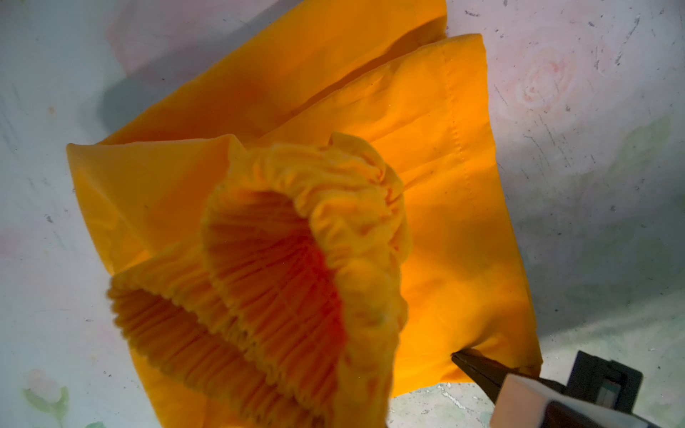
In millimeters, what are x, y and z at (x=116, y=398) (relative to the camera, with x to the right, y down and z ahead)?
(-253, 180, 278)

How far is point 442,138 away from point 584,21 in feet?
0.380

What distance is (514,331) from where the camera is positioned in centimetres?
21.5

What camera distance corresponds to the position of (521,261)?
0.679ft

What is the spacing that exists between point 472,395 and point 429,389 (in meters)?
0.045

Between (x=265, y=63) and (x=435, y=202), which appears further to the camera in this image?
(x=435, y=202)

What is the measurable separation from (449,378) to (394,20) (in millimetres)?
285

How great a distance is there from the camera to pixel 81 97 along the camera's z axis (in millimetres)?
190

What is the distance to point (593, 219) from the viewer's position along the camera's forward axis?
199 mm

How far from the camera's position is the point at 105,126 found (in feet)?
0.640

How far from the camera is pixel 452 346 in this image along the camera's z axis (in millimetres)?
221

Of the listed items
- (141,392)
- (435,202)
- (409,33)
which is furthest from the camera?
(141,392)

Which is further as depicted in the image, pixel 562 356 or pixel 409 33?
pixel 562 356

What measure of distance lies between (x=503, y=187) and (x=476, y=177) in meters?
0.031

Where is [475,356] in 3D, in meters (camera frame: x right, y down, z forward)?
(0.126, 0.103, 0.213)

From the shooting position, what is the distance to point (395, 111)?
0.542 ft

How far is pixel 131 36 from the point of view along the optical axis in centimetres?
17.7

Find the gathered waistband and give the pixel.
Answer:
(296, 241)
